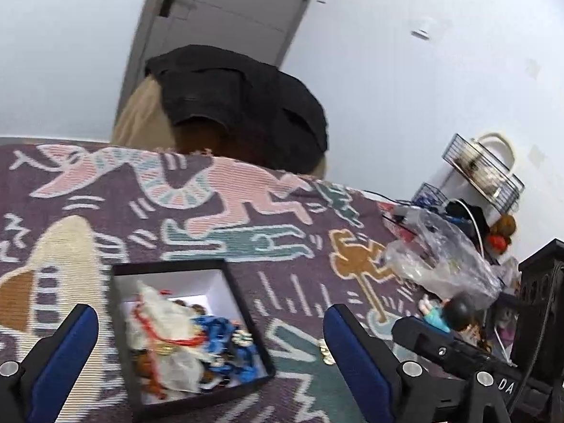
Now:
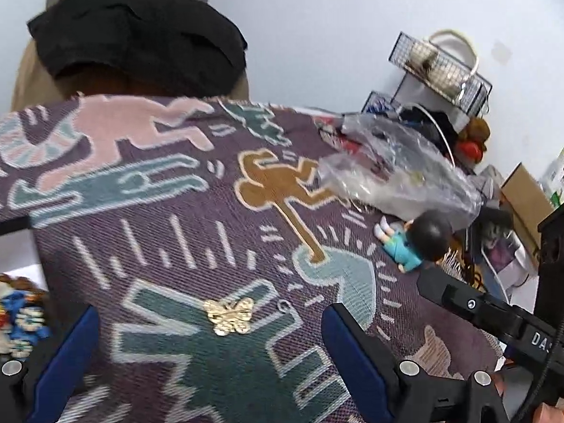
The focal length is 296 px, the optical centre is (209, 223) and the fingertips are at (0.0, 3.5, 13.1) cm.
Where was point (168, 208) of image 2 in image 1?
[289, 268]
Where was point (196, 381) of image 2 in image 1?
[315, 393]
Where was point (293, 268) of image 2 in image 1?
[367, 324]
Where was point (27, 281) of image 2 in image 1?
[201, 308]
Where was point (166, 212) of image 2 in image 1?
[288, 271]
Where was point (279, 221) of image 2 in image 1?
[359, 289]
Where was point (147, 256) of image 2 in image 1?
[280, 302]
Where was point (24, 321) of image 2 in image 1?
[239, 339]
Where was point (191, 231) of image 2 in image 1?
[305, 288]
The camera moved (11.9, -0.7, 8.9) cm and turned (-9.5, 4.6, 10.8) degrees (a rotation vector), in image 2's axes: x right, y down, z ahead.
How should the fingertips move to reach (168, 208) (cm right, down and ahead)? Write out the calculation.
Same point in image 1: (289, 268)
Lens distortion: small
With the camera's turn undone = (289, 268) rotated by (9.5, -4.6, -10.8) degrees = (266, 205)
Parallax in x = 266 − 168 = 98 px
Pixels from centre = 266 − 209 = 57 px
Depth = (focal length × move right − pixels from centre × move ahead) / parallax = (296 × 11.9 − 57 × 8.9) / 98 = (3522.4 − 507.3) / 98 = 3015.1 / 98 = 30.8 cm
Right of the camera = (x − centre x) × depth / focal length = (168 − 209) × 30.8 / 296 = -4.3 cm
Down from the camera = (y − centre y) × depth / focal length = (208 − 223) × 30.8 / 296 = -1.6 cm
Offset = (right, down, depth) − fingertips = (-4.3, -1.6, 30.8) − (0.0, 3.5, 13.1) = (-4.3, -5.1, 17.7) cm
If I closed now, would that point be between the fingertips? no
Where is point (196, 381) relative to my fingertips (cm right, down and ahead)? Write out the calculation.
Same point in image 1: (315, 393)
Lens distortion: too large to triangulate
Estimated depth ≈ 19.0 cm
Right of the camera ≈ -0.9 cm
Down from the camera ≈ 11.3 cm
Offset = (right, down, depth) − fingertips = (-0.9, 11.3, 19.0) − (0.0, 3.5, 13.1) = (-0.9, 7.8, 5.9) cm
If I closed now, would that point be between the fingertips? no
